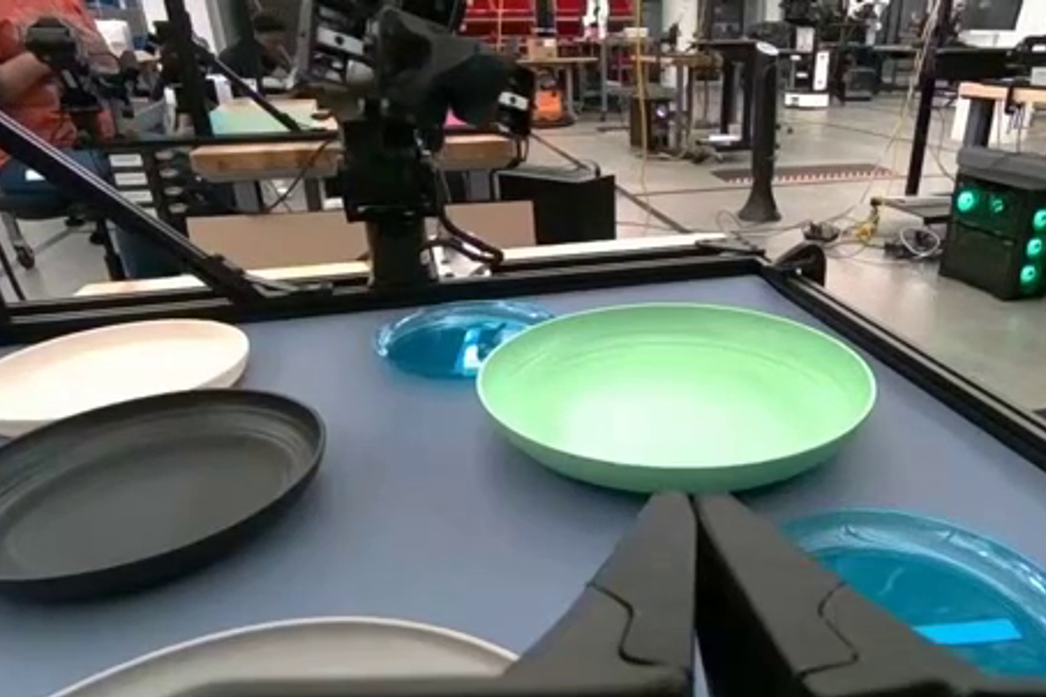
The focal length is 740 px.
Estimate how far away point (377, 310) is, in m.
0.76
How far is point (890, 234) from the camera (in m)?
4.30
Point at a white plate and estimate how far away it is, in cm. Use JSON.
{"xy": [98, 368], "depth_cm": 62.1}
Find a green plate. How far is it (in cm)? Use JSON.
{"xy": [663, 395], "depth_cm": 56.5}
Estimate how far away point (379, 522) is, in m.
0.42
